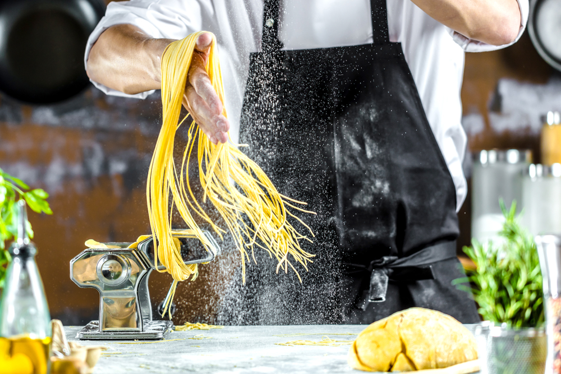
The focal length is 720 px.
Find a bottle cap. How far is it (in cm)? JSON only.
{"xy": [22, 234], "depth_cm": 99.2}
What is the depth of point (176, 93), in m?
1.287
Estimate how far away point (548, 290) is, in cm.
95.5
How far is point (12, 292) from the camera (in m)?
0.970
